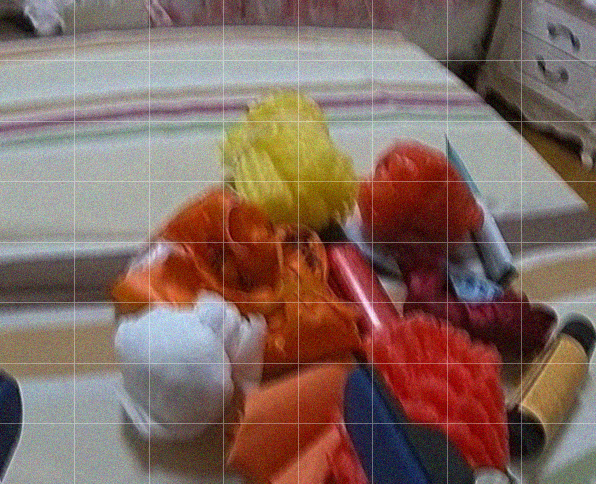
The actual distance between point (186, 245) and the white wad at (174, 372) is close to 0.055 m.
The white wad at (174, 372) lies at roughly 0.145 m from the camera.
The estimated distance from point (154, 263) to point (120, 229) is 0.044 m.
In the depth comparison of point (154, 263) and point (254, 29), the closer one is point (154, 263).
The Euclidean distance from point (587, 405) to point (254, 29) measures 0.376 m.
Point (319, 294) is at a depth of 0.176 m.
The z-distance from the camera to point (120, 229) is 0.227 m.
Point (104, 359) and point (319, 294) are 0.080 m apart.
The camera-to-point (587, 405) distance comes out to 0.201 m.
